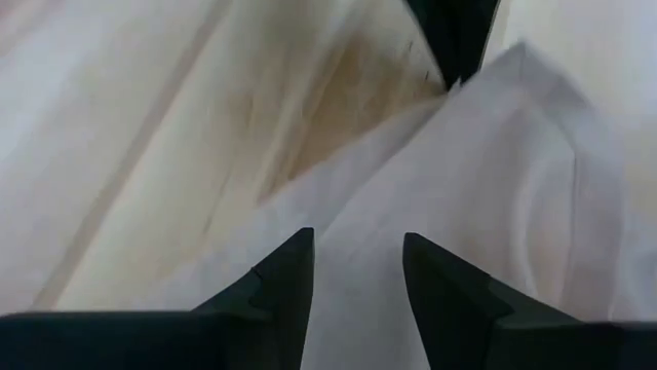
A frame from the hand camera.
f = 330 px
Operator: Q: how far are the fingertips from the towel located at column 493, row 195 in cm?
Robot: About 6.6 centimetres.
